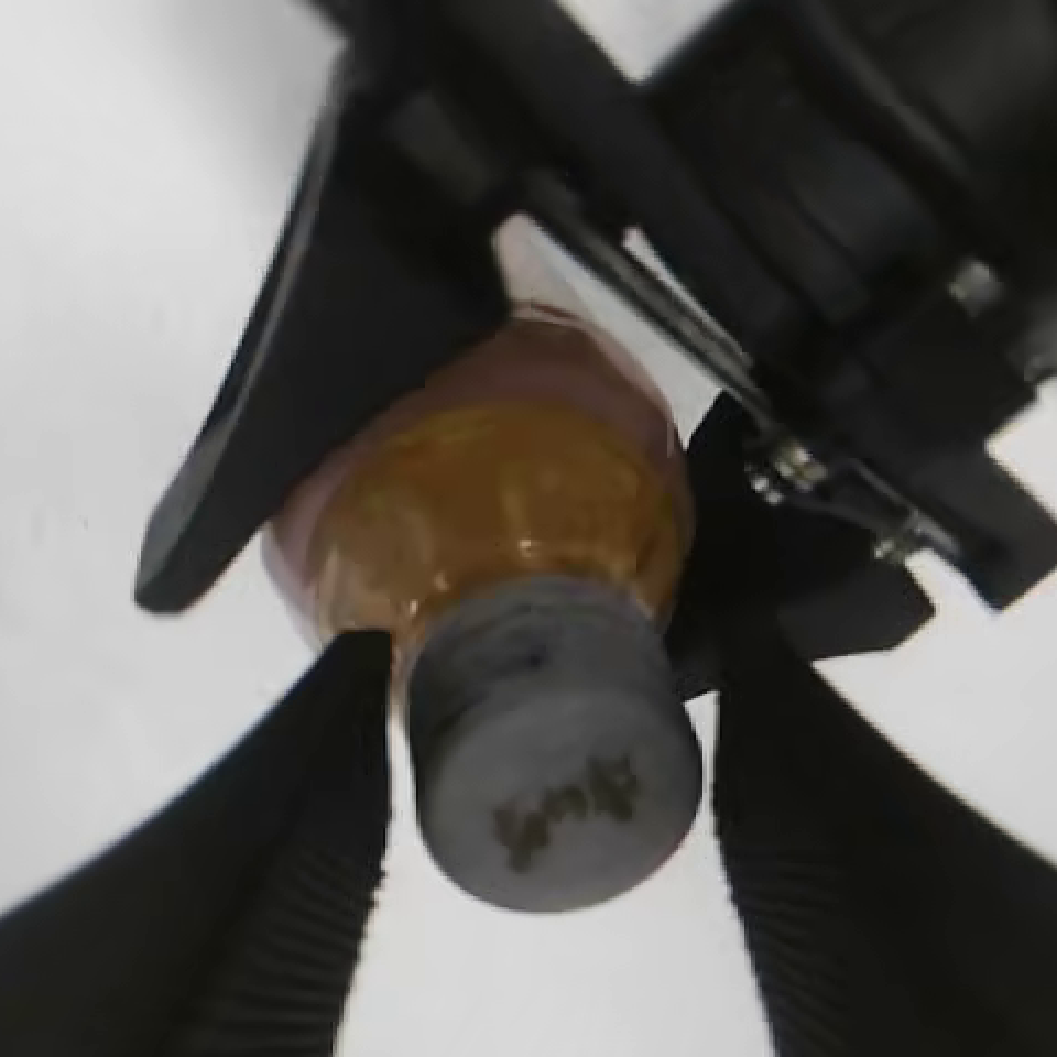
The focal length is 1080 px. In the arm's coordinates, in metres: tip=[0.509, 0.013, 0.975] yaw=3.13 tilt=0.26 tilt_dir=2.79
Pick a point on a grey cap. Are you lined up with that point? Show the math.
Grey cap: pixel (556, 782)
Going straight down, the gripper lands at: (560, 714)
Offset right in the picture ≈ -0.005 m
Offset up in the picture ≈ 0.007 m (as if seen from straight overhead; perspective puts the point's pixel below the landing spot)
Picture right, in the arm's axes = (cos(yaw), sin(yaw)) = (cos(3.13), sin(3.13)) = (-1.000, 0.012)
Picture up, in the arm's axes = (-sin(yaw), cos(yaw)) = (-0.012, -1.000)
Move = offset right × picture right + offset up × picture up = -0.005 × (-1.000, 0.012) + 0.007 × (-0.012, -1.000) = (0.005, -0.007) m
Target = tip + move = (0.509, 0.013) + (0.005, -0.007) = (0.514, 0.006) m
Distance to move = √(0.005² + (-0.007)²) = 0.009 m
Lined up (within 0.02 m)? 0.009 < 0.02, so yes
